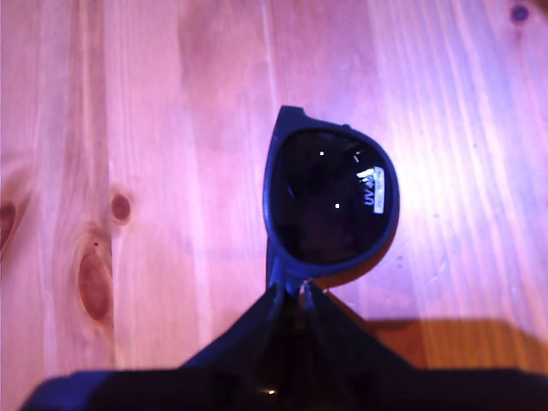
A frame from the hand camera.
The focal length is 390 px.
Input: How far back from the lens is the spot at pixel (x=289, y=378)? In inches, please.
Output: 4.8in
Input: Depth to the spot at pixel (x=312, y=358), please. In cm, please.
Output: 11.6cm
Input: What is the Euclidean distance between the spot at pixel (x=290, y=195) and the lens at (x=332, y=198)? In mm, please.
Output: 15mm
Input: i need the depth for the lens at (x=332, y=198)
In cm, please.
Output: 14.0cm
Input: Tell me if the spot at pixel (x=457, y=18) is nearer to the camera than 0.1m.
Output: No
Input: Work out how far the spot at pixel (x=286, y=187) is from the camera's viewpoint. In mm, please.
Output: 139mm
